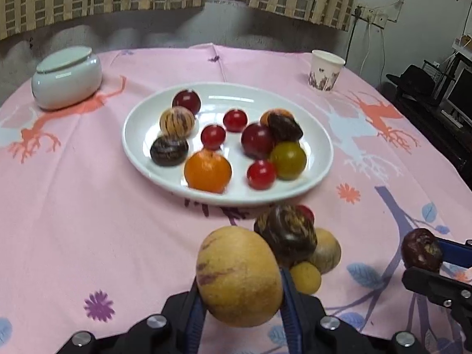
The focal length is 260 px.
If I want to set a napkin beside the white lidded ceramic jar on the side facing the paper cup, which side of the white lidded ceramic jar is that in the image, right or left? right
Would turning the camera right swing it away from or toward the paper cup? toward
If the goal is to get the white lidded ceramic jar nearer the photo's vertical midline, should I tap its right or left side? left
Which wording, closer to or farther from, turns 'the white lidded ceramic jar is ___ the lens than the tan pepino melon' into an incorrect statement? closer to
